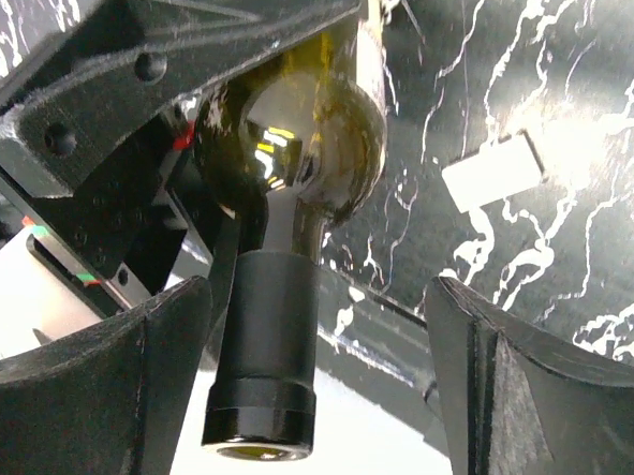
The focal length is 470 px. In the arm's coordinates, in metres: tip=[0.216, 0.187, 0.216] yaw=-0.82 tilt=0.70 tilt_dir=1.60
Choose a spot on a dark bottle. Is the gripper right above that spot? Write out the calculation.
Dark bottle: at (290, 145)
Where the gripper would land: (318, 285)
Offset right in the image ≈ -0.019 m
Offset up in the image ≈ 0.041 m
Image right, in the arm's axes = (cos(yaw), sin(yaw)) = (cos(-0.82), sin(-0.82)) = (0.682, -0.731)
Image up, in the arm's axes = (-sin(yaw), cos(yaw)) = (0.731, 0.682)
Move = offset right * image right + offset up * image up = -0.019 * (0.682, -0.731) + 0.041 * (0.731, 0.682) = (0.017, 0.042) m
New position = tip + move = (0.216, 0.187) + (0.017, 0.042) = (0.233, 0.229) m
Length of the move = sqrt(0.017^2 + 0.042^2) = 0.045 m
Lined up (within 0.02 m)? 0.045 >= 0.02, so no
